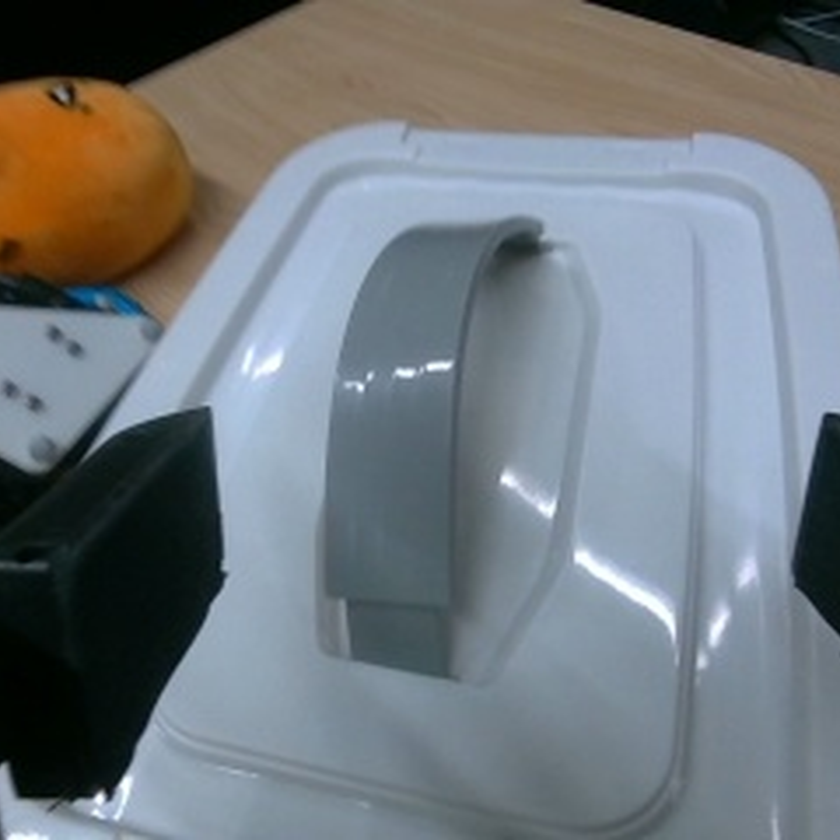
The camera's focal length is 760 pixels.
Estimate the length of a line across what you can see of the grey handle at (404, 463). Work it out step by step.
True span ≈ 8.9 cm
Endpoints: (364, 658), (453, 226)
Span in pixels = sqrt((453 - 364)^2 + (658 - 226)^2) = 441 px
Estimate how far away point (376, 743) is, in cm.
13.9
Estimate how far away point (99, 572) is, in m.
0.069
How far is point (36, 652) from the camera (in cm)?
6.5
